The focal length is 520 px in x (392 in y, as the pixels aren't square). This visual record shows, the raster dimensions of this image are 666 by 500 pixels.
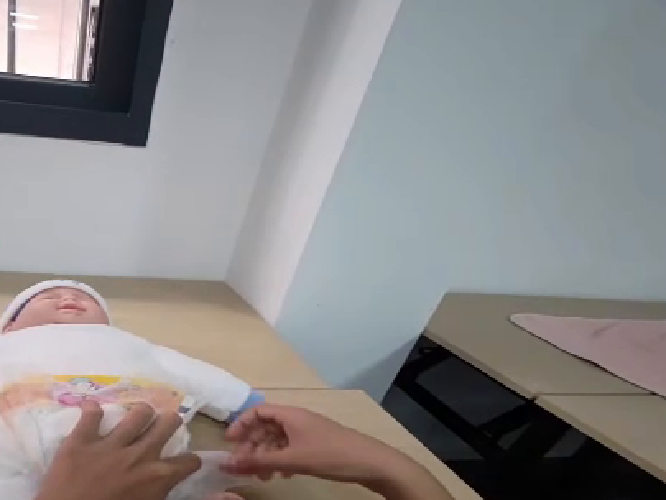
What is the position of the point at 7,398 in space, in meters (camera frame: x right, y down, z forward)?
(-0.216, 0.136, 0.306)

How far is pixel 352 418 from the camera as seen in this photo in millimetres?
598

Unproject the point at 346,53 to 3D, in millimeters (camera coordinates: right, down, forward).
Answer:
(5, -307, 720)

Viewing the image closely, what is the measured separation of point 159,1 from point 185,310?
553mm

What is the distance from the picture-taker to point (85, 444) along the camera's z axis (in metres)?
0.281

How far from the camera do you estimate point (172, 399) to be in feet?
1.256

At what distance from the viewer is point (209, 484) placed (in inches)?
15.24

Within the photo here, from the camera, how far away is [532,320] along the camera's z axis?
1.158 m

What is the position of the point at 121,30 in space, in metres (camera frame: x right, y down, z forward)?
(-0.273, -0.391, 0.699)

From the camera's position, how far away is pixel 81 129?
767mm

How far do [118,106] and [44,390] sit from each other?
59.9 centimetres

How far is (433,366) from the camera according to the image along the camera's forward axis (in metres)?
1.202

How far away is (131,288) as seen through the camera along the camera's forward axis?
83.9 cm

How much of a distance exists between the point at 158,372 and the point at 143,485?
14.6 centimetres

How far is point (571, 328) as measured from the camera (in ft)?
3.829
